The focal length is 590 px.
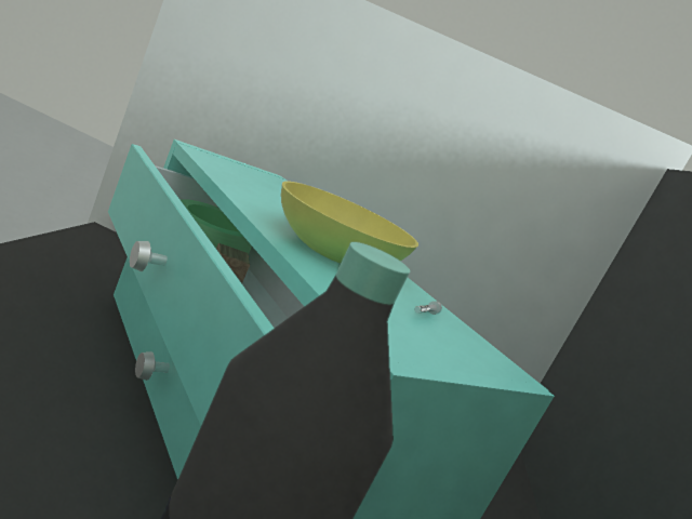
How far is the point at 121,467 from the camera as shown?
0.518 metres

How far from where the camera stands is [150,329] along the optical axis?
0.638 meters

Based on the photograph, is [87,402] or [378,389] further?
[87,402]

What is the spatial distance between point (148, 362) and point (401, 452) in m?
0.287

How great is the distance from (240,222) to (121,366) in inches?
9.86

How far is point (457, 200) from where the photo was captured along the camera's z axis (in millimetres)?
944

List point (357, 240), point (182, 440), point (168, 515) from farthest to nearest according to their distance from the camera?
point (182, 440) → point (357, 240) → point (168, 515)

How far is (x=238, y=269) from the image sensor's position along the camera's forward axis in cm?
65.2

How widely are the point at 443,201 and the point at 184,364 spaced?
599mm

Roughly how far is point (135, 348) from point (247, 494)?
45.7 centimetres

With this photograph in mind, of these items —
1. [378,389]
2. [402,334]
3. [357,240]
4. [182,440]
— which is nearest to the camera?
[378,389]

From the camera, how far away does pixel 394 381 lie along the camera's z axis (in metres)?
0.346

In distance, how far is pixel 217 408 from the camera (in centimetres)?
26.7

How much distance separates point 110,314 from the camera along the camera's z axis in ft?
2.494

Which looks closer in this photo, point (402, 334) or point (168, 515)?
point (168, 515)

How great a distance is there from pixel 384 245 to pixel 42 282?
1.659 feet

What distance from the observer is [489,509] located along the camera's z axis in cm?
72.5

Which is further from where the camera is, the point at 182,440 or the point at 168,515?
the point at 182,440

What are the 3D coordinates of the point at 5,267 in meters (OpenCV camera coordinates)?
(-0.443, 0.011, 0.752)

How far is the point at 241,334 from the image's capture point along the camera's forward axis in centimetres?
38.6

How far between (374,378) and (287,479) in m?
0.056

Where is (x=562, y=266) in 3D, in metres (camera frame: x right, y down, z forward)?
(0.344, 0.011, 0.941)

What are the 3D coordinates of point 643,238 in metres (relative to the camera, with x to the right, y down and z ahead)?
(0.429, -0.030, 0.857)
